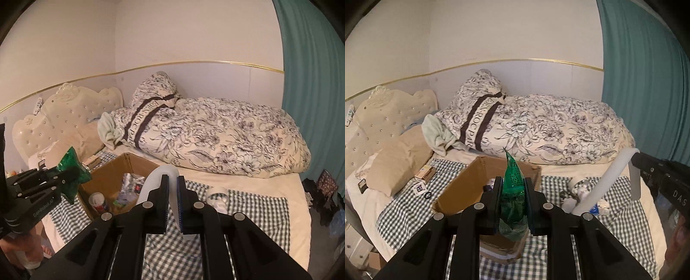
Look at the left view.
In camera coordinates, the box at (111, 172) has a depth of 487 millimeters.
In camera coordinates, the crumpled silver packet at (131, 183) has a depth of 419 millimeters.
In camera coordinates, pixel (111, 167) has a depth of 484 millimeters.
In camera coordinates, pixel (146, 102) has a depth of 772 millimeters.
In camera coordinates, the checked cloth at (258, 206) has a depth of 380 millimeters.
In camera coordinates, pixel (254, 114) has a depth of 674 millimeters.
